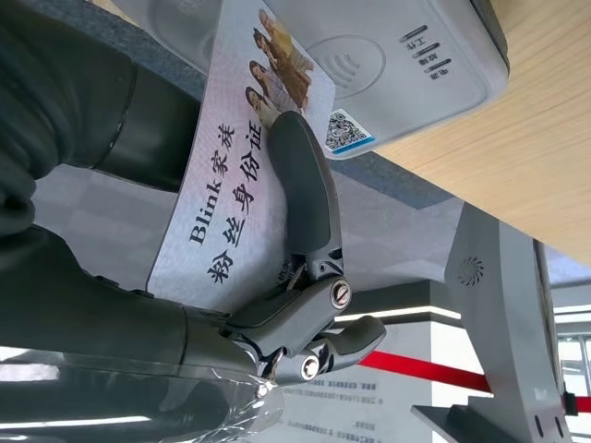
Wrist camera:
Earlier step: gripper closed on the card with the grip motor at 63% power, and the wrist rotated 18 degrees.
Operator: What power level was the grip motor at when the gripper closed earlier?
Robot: The grip motor was at 63% power.
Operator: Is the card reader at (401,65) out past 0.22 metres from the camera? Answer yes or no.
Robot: no
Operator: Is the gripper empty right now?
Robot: No, the gripper is holding a printed card.
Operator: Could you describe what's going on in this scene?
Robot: A dark robotic gripper is holding a pale card with Chinese text and a picture of people on it, right beside a light grey device with a contactless symbol. The device rests on a light wood surface. A grey floor, another grey device and a red stripe can be seen in the background.
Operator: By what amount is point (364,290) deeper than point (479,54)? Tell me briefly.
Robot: It's 3.736 metres farther away.
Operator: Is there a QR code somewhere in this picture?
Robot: Yes, there is.
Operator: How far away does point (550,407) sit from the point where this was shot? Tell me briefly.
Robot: About 1.012 metres from the camera.
